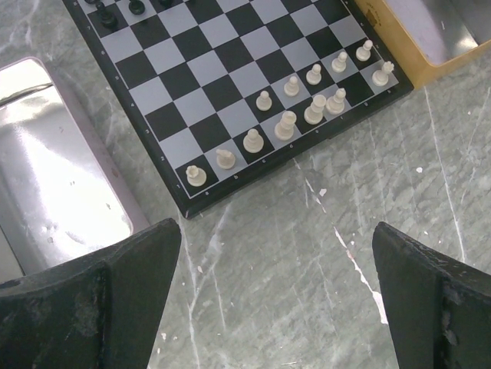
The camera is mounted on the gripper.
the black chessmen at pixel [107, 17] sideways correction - 185 millimeters to the left
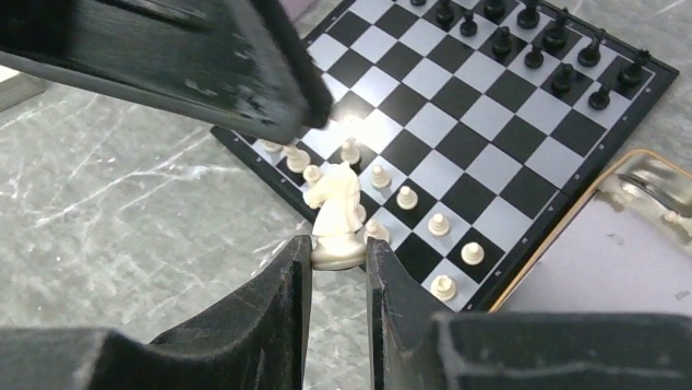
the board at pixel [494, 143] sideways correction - 113 millimeters to the right
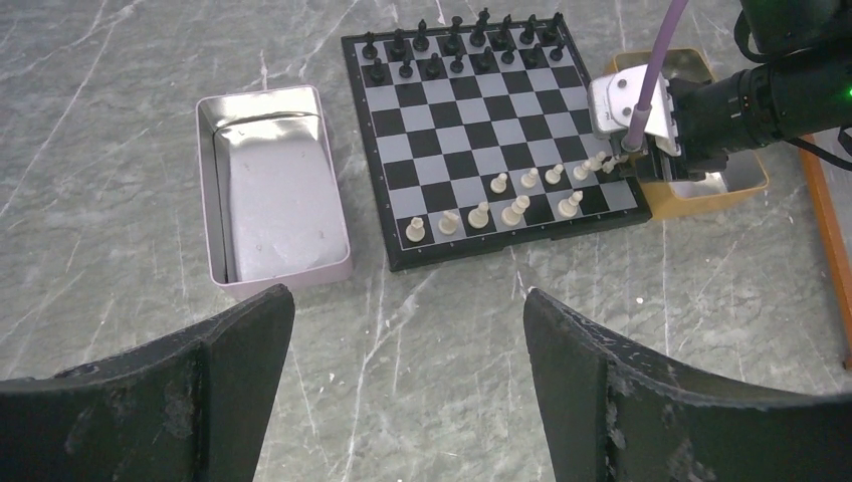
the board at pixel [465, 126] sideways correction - 47 millimeters to the right
